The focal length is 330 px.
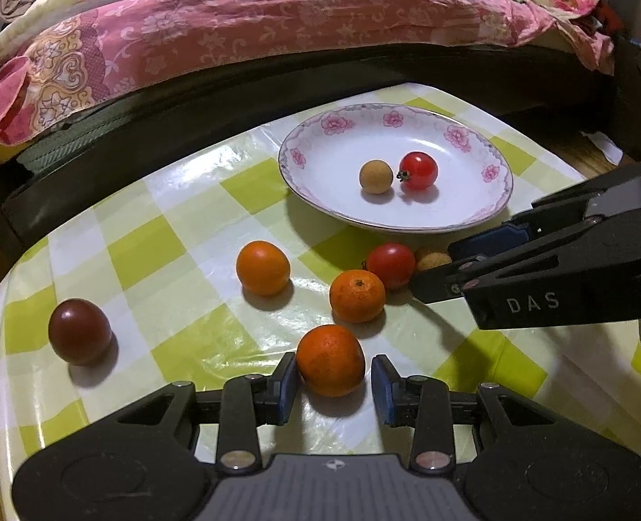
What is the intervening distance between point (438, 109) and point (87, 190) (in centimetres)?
39.7

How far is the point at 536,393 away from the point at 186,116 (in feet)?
1.19

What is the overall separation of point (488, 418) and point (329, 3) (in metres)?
0.40

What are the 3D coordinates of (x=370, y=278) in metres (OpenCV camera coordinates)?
(0.027, 0.010, 0.177)

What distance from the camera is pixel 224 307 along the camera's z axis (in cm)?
19.3

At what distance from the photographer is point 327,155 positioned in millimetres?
276

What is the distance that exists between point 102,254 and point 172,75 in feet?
0.59

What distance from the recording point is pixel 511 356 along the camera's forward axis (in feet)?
0.54

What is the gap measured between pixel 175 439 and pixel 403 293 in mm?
160

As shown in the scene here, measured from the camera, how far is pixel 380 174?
234 millimetres

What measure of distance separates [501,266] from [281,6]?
33.3 cm

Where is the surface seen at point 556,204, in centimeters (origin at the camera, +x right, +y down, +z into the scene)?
(12.0, -3.1, 13.7)

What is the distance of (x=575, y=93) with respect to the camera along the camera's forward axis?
0.73m

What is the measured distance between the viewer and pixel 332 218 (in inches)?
9.50

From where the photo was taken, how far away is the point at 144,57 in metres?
0.24

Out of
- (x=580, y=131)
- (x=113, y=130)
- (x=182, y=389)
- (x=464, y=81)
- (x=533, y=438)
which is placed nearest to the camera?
(x=533, y=438)

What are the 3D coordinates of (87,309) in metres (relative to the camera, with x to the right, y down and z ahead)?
(-0.135, 0.026, 0.155)

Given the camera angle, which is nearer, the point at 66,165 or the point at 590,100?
the point at 66,165

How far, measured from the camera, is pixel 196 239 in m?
0.23

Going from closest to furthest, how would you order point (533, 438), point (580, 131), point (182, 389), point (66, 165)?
point (533, 438) < point (182, 389) < point (66, 165) < point (580, 131)

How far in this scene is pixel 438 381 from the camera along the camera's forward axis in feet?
0.31

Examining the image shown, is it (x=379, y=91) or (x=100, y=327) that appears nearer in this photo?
(x=100, y=327)

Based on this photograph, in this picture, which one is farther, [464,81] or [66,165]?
[464,81]
